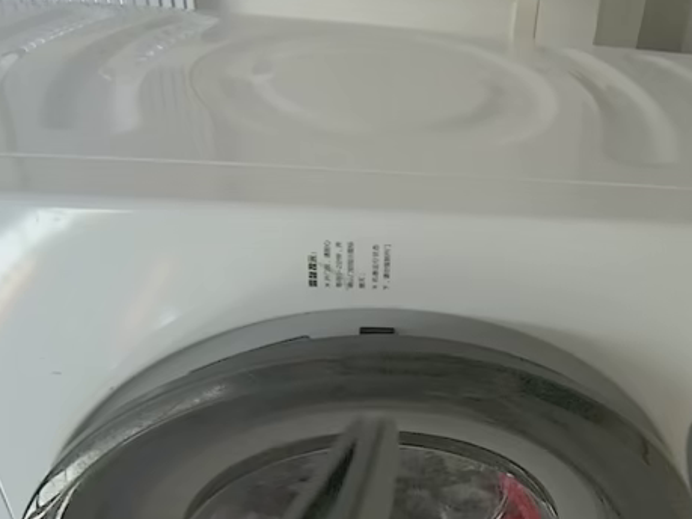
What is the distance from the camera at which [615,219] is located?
1.414 feet

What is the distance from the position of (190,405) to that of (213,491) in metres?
0.11

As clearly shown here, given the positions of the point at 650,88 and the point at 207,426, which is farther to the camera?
the point at 650,88

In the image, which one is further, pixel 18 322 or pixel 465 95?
pixel 465 95

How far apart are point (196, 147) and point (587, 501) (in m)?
0.36

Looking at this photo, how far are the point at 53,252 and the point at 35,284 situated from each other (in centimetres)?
2.5

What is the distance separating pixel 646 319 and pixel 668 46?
89.6 centimetres

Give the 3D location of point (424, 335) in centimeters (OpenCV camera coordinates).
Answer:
(4.5, 4.5, 43.9)

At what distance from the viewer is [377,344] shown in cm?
43.2

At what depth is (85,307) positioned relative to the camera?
479 millimetres

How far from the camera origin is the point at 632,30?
3.977 ft

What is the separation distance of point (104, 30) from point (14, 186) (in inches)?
15.03

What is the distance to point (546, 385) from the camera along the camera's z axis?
1.393 ft

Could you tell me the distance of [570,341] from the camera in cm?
46.4

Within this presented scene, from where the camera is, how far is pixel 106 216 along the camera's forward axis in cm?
45.3

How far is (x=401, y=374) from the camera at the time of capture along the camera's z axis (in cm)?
43.1

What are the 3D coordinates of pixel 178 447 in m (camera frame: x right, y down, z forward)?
(-0.102, 0.116, 0.475)

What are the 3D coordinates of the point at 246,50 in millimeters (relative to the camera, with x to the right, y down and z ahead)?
(-88, -192, 768)

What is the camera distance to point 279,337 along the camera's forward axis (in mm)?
454

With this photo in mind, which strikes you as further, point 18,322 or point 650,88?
point 650,88

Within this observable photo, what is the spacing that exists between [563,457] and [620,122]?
30.4 cm
